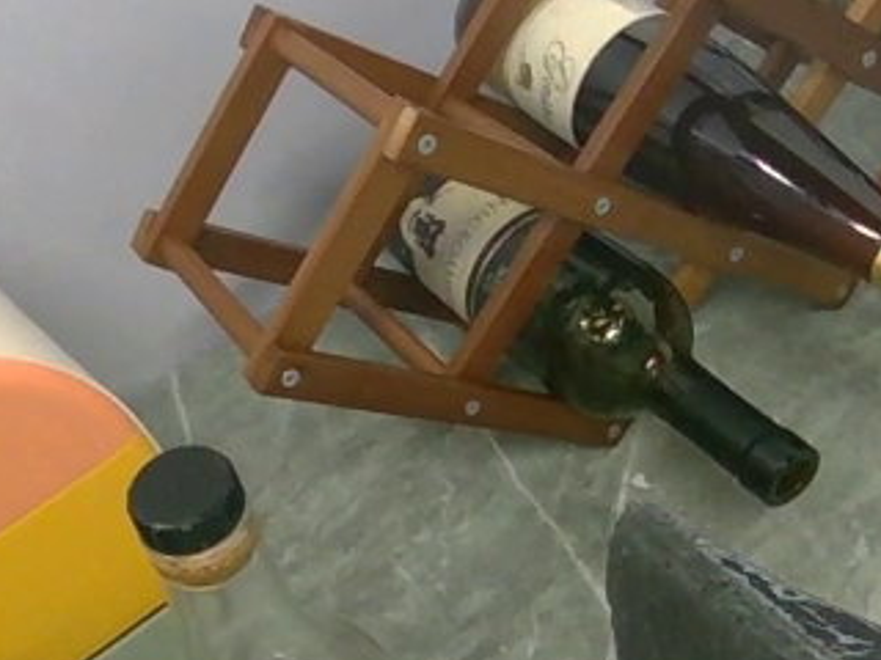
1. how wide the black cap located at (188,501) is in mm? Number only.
28
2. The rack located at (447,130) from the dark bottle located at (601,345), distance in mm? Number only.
142
